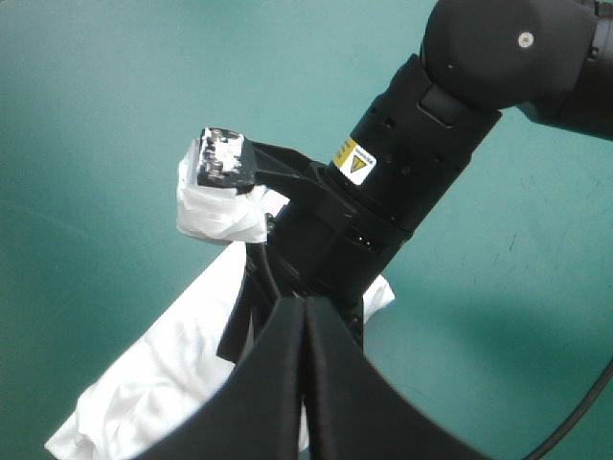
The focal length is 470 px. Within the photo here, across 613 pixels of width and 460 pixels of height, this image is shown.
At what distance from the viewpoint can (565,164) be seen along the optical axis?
485mm

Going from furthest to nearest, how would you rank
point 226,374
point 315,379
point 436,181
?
point 226,374
point 436,181
point 315,379

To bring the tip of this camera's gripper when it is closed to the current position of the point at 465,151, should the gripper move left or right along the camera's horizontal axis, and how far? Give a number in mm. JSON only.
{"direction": "right", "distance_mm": 78}

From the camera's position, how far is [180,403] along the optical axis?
14.58 inches

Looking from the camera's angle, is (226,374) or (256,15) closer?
(226,374)

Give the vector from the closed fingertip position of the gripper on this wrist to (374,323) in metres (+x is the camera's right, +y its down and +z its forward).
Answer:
(0.061, 0.071, 0.294)

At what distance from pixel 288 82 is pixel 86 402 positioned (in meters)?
0.346

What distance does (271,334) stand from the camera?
0.095 metres

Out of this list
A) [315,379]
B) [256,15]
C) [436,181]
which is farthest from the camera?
[256,15]

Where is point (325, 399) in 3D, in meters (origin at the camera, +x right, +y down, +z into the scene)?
(0.003, 0.030, 0.074)

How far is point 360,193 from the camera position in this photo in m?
0.241

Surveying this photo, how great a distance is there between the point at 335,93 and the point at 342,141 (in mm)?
58

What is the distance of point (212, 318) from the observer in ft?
1.319

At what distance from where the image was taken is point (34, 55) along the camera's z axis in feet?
1.621

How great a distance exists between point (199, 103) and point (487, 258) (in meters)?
0.319

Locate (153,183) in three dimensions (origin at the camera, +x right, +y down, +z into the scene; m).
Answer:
(-0.141, -0.022, 0.449)

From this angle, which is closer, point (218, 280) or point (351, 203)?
point (351, 203)

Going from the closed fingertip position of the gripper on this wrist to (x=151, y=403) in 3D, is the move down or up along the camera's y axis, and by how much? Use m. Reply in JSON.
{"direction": "down", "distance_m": 0.121}

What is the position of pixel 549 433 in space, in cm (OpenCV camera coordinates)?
(20.1, 18.6, 39.0)

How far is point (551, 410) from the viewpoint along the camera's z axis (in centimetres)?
39.7

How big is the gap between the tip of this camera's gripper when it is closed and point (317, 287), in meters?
0.134

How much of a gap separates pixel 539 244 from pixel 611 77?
10.81 inches

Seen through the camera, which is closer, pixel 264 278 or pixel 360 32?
pixel 264 278

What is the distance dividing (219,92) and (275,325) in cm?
42.6

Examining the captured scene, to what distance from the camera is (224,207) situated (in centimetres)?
21.6

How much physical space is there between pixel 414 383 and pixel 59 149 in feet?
1.268

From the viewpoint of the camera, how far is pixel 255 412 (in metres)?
0.069
